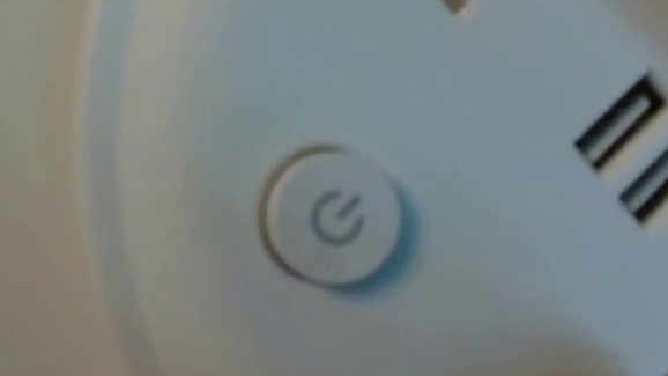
The z-distance from the camera to the power button seen at (334,218) is 4.4 in.
The depth of point (339,97) is 4.4 in.
Point (1,69) is farther from the camera than point (90,182) by 0.8 in.
